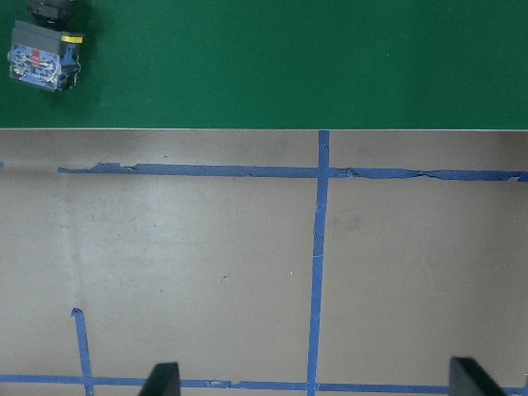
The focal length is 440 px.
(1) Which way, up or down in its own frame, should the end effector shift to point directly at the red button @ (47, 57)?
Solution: Up
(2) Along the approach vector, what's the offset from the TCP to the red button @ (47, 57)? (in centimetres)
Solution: Around 16cm
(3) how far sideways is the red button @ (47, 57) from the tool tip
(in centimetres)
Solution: Left by 17cm
